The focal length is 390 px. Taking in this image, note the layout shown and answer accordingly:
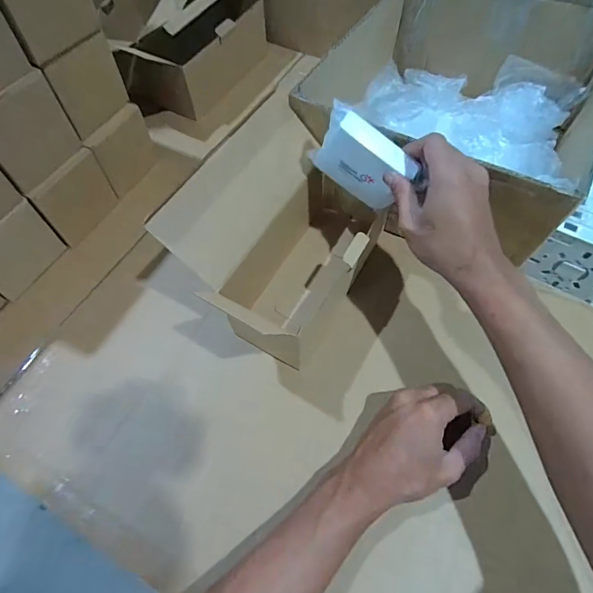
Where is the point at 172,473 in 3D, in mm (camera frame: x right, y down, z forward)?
(-121, 171, 387)

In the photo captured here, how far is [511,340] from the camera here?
28.5 centimetres

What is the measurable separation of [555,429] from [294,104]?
37.6cm

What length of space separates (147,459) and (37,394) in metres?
0.14

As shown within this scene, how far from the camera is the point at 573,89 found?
536 mm

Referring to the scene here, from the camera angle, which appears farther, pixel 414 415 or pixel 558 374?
pixel 414 415

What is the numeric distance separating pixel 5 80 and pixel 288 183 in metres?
0.30

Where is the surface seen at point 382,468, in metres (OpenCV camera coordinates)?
(0.071, 0.142, 0.333)

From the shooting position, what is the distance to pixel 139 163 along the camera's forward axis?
53.9 cm

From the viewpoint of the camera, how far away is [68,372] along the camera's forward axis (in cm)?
42.4

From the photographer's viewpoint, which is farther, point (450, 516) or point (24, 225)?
point (24, 225)

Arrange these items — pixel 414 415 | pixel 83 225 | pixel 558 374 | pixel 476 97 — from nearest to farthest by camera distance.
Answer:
pixel 558 374 < pixel 414 415 < pixel 83 225 < pixel 476 97

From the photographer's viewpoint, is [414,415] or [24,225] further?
[24,225]

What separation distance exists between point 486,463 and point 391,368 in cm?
12.1

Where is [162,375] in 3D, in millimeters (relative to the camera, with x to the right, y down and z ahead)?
(-149, 87, 435)

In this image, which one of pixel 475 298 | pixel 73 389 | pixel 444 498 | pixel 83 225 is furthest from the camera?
pixel 83 225

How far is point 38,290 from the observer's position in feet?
1.55

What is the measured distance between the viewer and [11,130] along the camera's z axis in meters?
0.38

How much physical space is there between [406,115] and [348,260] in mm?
282

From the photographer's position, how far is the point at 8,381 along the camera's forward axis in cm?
41.6

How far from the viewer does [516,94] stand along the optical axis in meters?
0.53

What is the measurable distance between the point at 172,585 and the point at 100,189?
44.6 cm

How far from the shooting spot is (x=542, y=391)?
0.27 m
